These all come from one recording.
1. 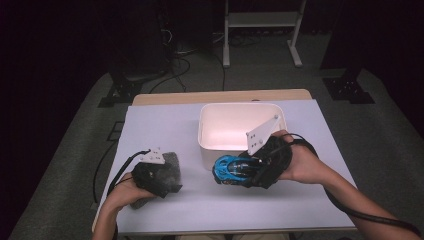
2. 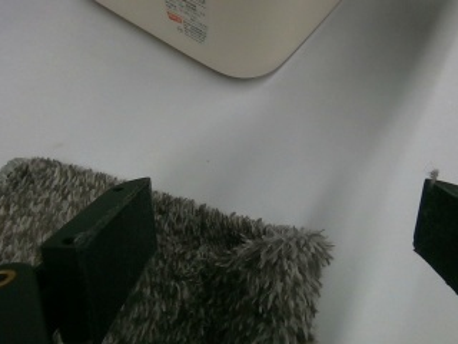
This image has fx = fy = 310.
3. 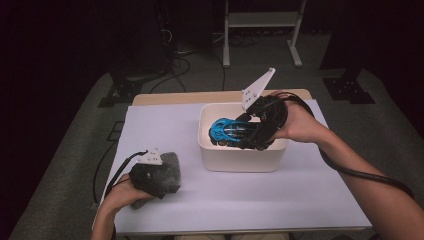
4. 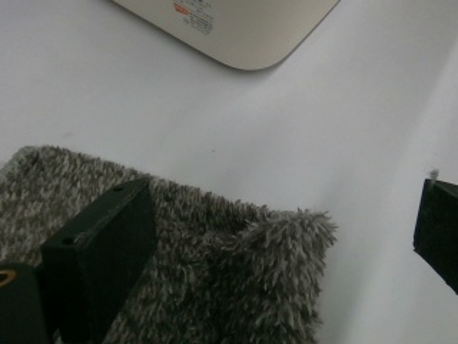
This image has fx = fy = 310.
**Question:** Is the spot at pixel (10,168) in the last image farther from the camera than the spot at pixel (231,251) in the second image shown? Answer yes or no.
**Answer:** yes

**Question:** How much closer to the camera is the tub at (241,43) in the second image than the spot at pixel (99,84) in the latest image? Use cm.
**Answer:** 3.0 centimeters

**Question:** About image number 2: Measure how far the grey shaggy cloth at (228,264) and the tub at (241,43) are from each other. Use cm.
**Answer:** 11.7 centimeters

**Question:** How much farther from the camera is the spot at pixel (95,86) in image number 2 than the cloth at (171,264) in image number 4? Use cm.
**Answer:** 6.5 centimeters

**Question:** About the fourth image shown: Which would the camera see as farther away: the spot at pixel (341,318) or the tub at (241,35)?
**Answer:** the tub at (241,35)

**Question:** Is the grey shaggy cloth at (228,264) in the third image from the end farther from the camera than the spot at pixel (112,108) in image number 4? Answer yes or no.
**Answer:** no

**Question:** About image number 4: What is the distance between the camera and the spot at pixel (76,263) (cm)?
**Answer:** 6.5 centimeters

